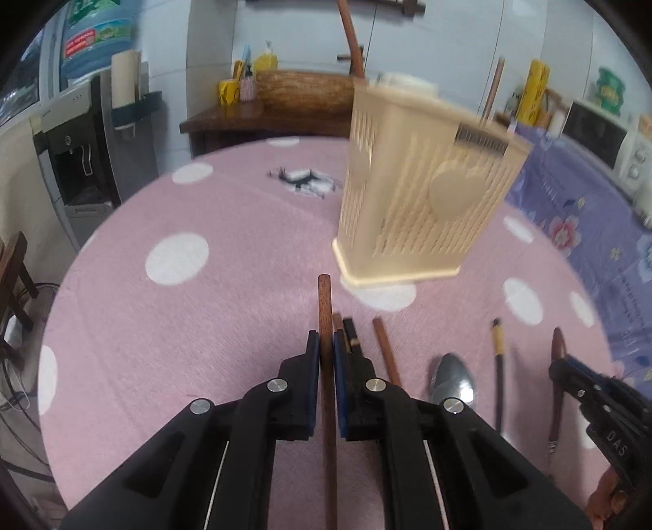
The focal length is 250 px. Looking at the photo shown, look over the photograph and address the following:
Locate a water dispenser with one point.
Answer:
(82, 159)

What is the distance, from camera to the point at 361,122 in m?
0.143

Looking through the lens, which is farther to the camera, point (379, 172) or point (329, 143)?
point (329, 143)

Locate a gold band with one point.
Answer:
[498, 338]

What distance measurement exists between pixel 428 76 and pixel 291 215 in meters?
1.090

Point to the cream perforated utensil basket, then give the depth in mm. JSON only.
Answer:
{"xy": [424, 195], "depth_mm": 154}

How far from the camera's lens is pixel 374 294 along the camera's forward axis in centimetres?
21.1

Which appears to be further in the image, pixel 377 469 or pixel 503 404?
pixel 503 404

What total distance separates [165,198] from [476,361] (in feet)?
1.315

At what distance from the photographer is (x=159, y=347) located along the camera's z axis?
0.491 feet

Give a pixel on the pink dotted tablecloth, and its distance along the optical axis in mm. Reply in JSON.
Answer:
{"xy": [212, 326], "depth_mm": 170}

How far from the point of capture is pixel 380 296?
0.210 metres

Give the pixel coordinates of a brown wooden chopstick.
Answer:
(324, 301)

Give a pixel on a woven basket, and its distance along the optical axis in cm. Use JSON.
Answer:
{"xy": [301, 92], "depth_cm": 57.0}

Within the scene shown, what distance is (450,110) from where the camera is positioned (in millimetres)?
106

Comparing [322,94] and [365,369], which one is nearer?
[365,369]

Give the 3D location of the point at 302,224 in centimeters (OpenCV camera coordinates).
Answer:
(-2.5, -5.3, 26.4)

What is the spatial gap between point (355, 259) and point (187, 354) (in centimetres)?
14.8

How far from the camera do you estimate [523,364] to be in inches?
6.78

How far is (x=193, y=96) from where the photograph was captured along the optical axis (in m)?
0.599

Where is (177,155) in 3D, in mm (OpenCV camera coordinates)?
(-542, -426, 714)

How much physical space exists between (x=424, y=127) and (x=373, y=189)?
52mm

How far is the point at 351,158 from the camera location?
173 millimetres
